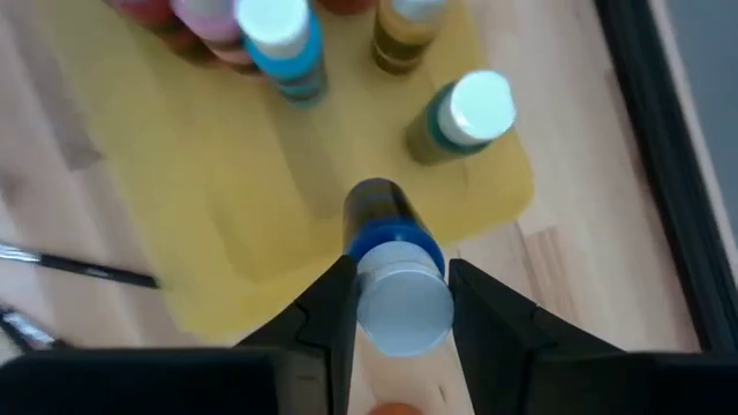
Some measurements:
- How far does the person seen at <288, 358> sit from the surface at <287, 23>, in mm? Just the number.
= not in frame
